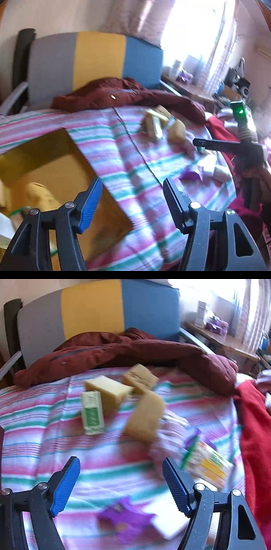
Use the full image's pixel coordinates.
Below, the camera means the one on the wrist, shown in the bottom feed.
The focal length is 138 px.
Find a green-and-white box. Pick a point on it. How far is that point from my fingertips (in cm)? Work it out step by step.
Where the fingertips would meet: at (122, 459), depth ≈ 12.9 cm
Green-and-white box: at (92, 412), depth ≈ 22.1 cm
Ahead = object depth − fingertip depth = 22.1 − 12.9 = 9.2 cm
Right of the fingertips ≈ -4.7 cm
Down from the fingertips ≈ -5.2 cm
Straight-line distance = √(ahead² + right² + down²) = √(9.2² + (-4.7)² + (-5.2)²) = 11.6 cm
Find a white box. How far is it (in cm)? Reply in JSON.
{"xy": [168, 517], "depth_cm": 13.2}
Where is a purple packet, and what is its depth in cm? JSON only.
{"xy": [126, 517], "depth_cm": 13.4}
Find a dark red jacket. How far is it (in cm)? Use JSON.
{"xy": [133, 352], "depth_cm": 33.9}
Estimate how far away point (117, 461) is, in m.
0.215
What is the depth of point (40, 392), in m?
0.329
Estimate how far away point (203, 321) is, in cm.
69.2
